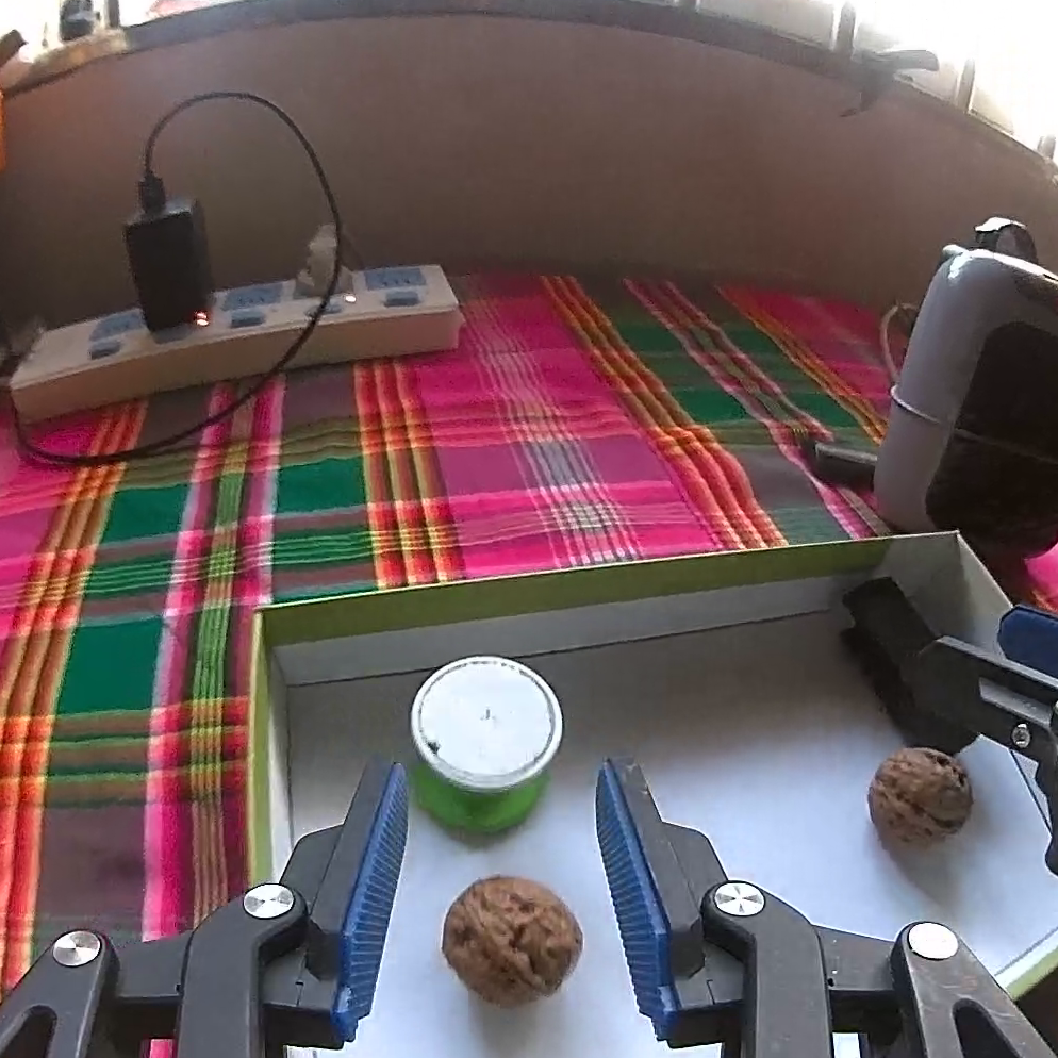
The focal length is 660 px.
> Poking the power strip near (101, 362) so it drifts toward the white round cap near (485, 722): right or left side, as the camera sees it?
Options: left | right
left
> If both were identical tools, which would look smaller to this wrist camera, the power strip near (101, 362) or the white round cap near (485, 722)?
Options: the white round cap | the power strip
the power strip
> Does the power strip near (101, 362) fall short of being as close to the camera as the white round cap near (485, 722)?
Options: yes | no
yes
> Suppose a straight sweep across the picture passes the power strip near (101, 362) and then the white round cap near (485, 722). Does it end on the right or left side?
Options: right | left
right
